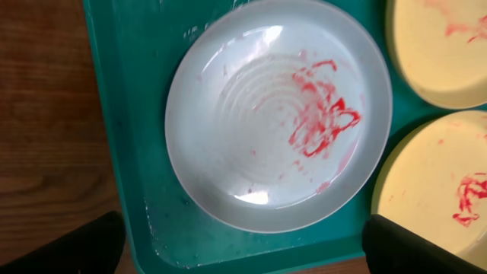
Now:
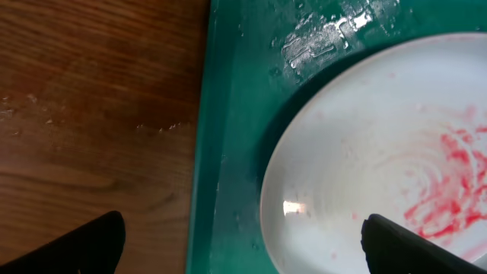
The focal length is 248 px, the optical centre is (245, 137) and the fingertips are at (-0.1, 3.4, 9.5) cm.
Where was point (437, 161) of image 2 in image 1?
[296, 95]
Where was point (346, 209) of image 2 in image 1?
[245, 150]
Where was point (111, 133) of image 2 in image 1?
[29, 134]
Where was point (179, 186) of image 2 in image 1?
[105, 166]
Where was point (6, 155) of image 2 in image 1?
out of view
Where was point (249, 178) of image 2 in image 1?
[161, 144]
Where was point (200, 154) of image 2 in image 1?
[111, 129]
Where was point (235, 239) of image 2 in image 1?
[165, 200]
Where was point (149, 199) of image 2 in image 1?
[81, 186]
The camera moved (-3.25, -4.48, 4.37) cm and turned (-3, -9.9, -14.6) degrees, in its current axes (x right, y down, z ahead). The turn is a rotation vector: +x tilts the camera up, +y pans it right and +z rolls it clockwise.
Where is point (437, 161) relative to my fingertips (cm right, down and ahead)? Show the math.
Same point in image 1: (296, 95)
Lens distortion: small
Corrected for the turn = (296, 95) rotated by (3, 9.9, 14.6) degrees = (355, 100)
Shift in x = 355 − 437 = -82 px
Pixels from centre = 355 − 245 = 110 px
Depth = (focal length × move right − pixels from centre × move ahead) ÷ shift = (248 × (-3.25) − 110 × 4.37) ÷ (-82) = (-806 − 480.7) ÷ (-82) = -1286.7 ÷ (-82) = 15.7 cm
Right of the camera ≈ 12.4 cm
Down from the camera ≈ 1.5 cm
Offset = (right, down, depth) − fingertips = (12.4, 1.5, 15.7) − (-0.1, 3.4, 9.5) = (12.5, -1.9, 6.2) cm
Between the fingers? no
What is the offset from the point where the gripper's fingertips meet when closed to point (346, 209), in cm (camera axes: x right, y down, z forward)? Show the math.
Same point in image 1: (245, 150)
Lens distortion: small
Corrected for the turn = (245, 150) rotated by (3, 9.9, 14.6) degrees = (286, 142)
Shift in y = 142 − 209 = -67 px
Pixels from centre = 142 − 137 = 5 px
Depth = (focal length × move down − pixels from centre × move ahead) ÷ shift = (248 × (-4.48) − 5 × 4.37) ÷ (-67) = (-1111.04 − 21.85) ÷ (-67) = -1132.89 ÷ (-67) = 16.9 cm
Right of the camera = (x − centre x) × depth ÷ focal length = (346 − 245) × 16.9 ÷ 248 = 6.9 cm
Down from the camera = (y − centre y) × depth ÷ focal length = (209 − 137) × 16.9 ÷ 248 = 4.9 cm
Offset = (right, down, depth) − fingertips = (6.9, 4.9, 16.9) − (-0.1, 3.4, 9.5) = (7.0, 1.5, 7.4) cm
Between the fingers? no
